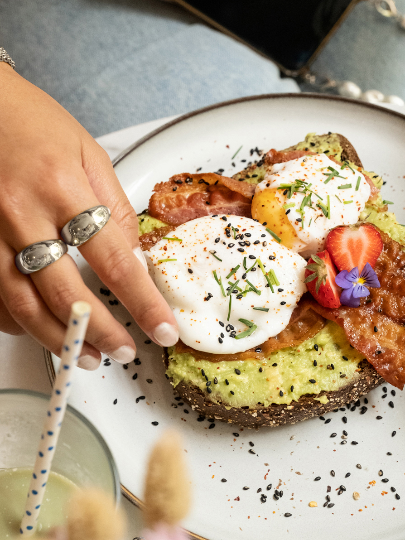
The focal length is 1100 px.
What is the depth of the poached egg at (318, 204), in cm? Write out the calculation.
Endpoints: (358, 171), (287, 247)
Actual span ≈ 4.8 cm
Span in the image = sqrt((358 - 287)^2 + (247 - 171)^2) = 104 px
Depth = focal length * actual span / span in the image = 1100 * 4.8 / 104 = 50.8 cm
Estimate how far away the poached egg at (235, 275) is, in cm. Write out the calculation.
Endpoints: (147, 261), (306, 261)
Actual span ≈ 7.1 cm
Span in the image = 306 - 147 = 159 px
Depth = focal length * actual span / span in the image = 1100 * 7.1 / 159 = 49.1 cm
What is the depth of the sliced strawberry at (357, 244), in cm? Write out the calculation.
Endpoints: (325, 246), (383, 246)
Actual span ≈ 2.6 cm
Span in the image = 383 - 325 = 58 px
Depth = focal length * actual span / span in the image = 1100 * 2.6 / 58 = 49.3 cm
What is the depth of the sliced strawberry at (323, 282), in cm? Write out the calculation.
Endpoints: (313, 254), (330, 307)
Actual span ≈ 2.5 cm
Span in the image = sqrt((330 - 313)^2 + (307 - 254)^2) = 56 px
Depth = focal length * actual span / span in the image = 1100 * 2.5 / 56 = 49.1 cm
